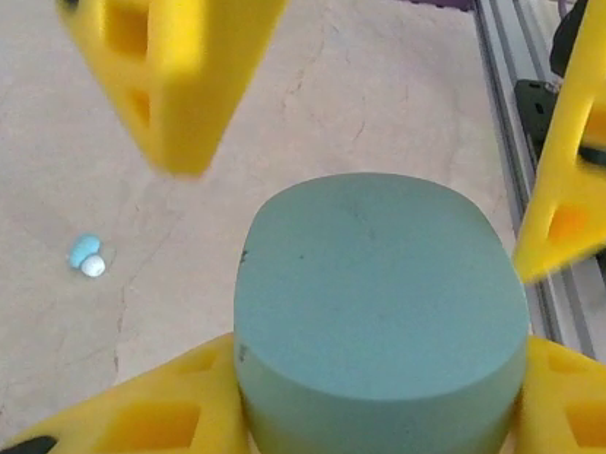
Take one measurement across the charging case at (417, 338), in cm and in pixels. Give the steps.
Real span ≈ 3.4 cm
Opposite edges: (235, 338), (526, 338)
Span in pixels = 526 − 235 = 291 px
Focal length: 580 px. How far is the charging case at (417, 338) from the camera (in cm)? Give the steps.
Depth = focal length × real span ÷ span in pixels = 580 × 3.4 ÷ 291 = 6.8 cm
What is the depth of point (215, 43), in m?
0.114
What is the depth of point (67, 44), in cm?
48.9
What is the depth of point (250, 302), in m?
0.071
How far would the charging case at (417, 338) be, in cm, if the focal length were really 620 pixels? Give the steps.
Depth = focal length × real span ÷ span in pixels = 620 × 3.4 ÷ 291 = 7.2 cm
